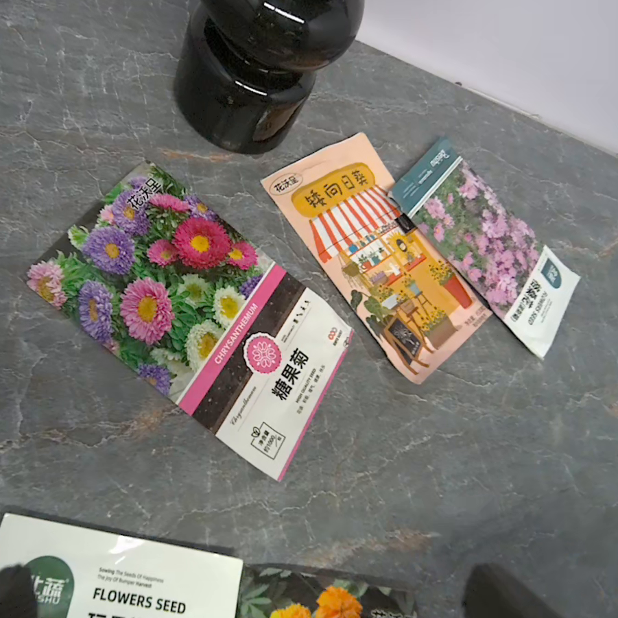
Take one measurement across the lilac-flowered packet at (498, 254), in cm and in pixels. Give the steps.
Physical span ≈ 17.1 cm
Opposite edges: (414, 166), (560, 320)
Span in the image = √((560 - 414)² + (320 - 166)²) = 212 px
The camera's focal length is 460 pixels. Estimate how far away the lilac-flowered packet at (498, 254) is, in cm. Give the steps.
Depth = focal length × physical span / span in the image = 460 × 17.1 / 212 = 37.1 cm
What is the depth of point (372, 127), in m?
0.398
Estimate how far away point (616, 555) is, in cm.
32.4
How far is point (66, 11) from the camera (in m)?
0.322
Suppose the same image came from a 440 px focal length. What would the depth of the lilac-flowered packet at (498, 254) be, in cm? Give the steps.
Depth = focal length × physical span / span in the image = 440 × 17.1 / 212 = 35.5 cm
